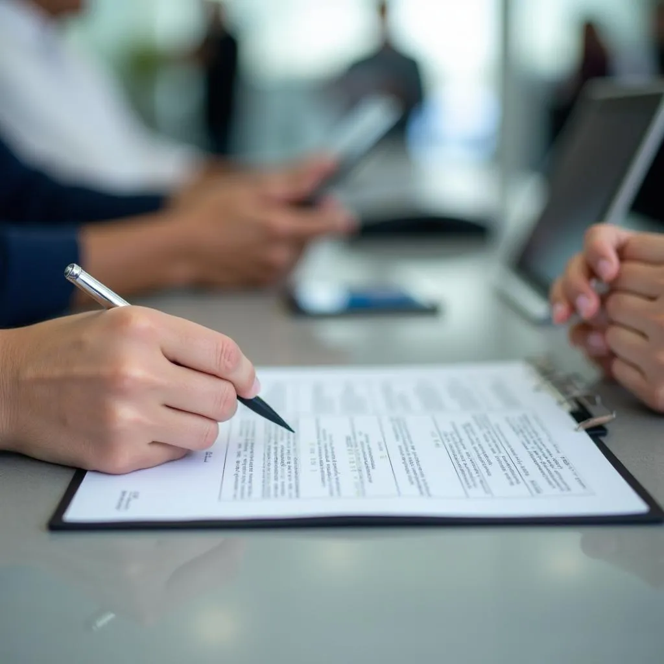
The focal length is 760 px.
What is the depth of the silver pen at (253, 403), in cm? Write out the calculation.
Edges: (66, 269), (293, 432)
Actual size across the line of sight ≈ 18.8 cm
Apparent size = √((293 − 66)² + (432 − 269)²) = 279 px
Depth = focal length × actual size ÷ apparent size = 760 × 18.8 ÷ 279 = 51.2 cm
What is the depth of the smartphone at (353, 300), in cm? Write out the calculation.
Edges: (285, 303), (435, 303)
Actual size across the line of sight ≈ 19.3 cm
Apparent size = 435 − 285 = 150 px
Depth = focal length × actual size ÷ apparent size = 760 × 19.3 ÷ 150 = 97.8 cm
